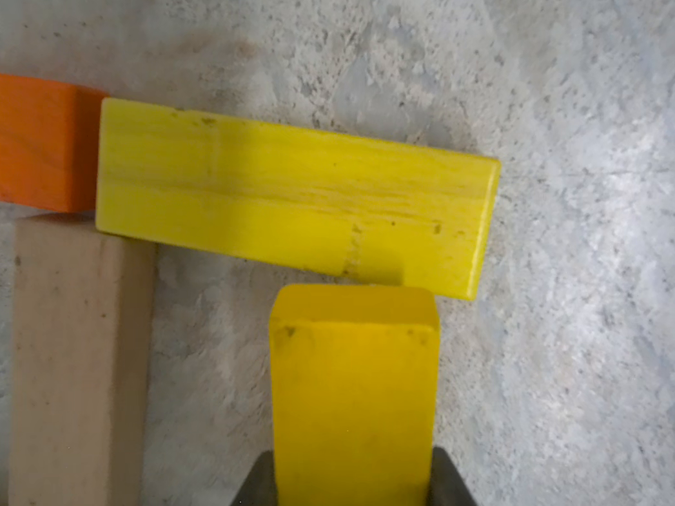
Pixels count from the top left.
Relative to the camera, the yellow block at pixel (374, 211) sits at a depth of 9.0cm.
